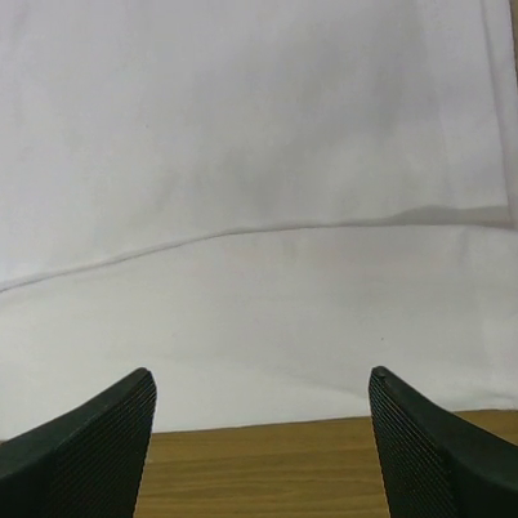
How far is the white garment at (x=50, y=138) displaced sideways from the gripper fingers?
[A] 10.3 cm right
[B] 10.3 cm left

B

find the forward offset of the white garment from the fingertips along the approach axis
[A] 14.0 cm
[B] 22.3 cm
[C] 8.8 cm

A

